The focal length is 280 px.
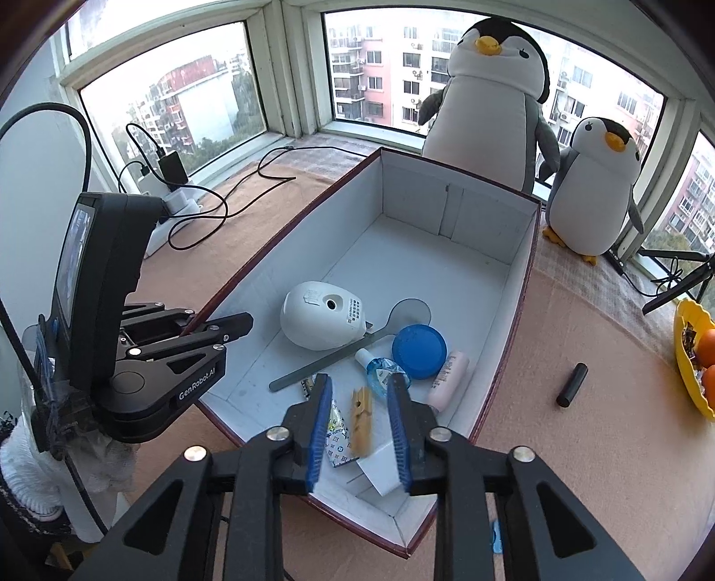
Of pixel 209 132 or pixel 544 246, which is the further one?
pixel 209 132

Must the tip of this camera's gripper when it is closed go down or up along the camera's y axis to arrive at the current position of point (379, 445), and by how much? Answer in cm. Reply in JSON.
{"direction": "down", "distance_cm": 7.5}

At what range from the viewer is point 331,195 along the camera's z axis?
0.238 metres

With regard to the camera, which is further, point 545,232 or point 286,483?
point 545,232

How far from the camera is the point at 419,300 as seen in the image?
0.285m

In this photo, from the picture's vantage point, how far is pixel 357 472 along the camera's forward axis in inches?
7.75

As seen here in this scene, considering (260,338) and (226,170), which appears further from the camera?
(226,170)

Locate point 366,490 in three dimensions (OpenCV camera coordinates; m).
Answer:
(0.006, 0.145, 0.188)

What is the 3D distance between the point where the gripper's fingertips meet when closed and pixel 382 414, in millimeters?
111

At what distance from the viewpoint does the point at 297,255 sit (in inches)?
9.47

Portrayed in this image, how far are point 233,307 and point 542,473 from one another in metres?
0.210

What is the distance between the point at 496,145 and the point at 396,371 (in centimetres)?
30.8

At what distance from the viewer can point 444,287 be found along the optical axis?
0.958 feet

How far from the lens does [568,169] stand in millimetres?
255

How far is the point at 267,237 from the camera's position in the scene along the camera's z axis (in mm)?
353

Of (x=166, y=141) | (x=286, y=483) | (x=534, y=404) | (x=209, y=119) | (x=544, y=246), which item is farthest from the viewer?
(x=209, y=119)

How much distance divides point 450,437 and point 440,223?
29.4cm

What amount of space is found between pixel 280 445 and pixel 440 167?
0.951 feet

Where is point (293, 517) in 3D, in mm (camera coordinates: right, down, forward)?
(-55, 173, 179)

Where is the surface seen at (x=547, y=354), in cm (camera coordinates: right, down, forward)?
(20.2, 4.6, 24.3)

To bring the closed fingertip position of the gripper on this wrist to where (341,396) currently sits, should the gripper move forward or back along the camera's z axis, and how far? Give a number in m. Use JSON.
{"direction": "forward", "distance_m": 0.106}

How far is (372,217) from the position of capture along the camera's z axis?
1.119ft

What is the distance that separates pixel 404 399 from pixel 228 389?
197 millimetres

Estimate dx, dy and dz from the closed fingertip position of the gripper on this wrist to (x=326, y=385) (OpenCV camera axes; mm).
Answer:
(-14, -7, -23)

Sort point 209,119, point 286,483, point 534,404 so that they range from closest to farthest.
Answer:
point 286,483, point 534,404, point 209,119

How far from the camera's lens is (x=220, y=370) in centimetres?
14.6

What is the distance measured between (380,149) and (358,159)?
0.688 ft
